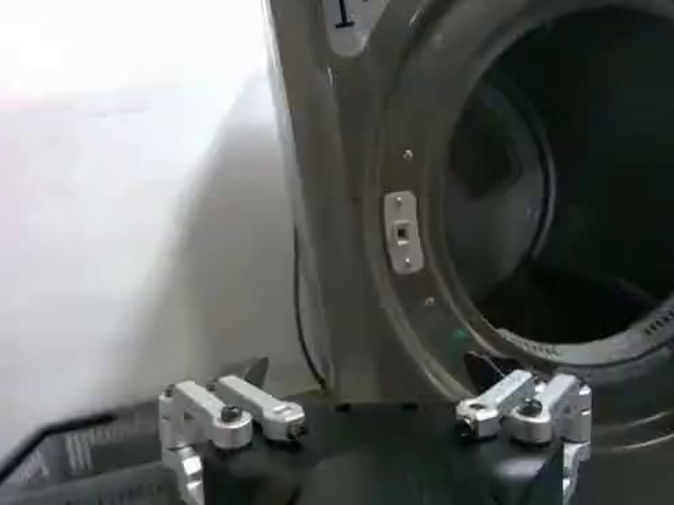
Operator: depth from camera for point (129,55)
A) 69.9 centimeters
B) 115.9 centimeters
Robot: B)
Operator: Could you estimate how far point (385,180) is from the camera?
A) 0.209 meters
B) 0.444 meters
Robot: B)
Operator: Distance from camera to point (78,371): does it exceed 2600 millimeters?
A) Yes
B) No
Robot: B)
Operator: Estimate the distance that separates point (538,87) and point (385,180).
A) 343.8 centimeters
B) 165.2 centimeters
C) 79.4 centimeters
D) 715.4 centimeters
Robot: C)
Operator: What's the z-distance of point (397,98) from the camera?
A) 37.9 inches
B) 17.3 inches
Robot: B)
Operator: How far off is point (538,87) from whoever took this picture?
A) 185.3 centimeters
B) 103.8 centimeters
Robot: B)
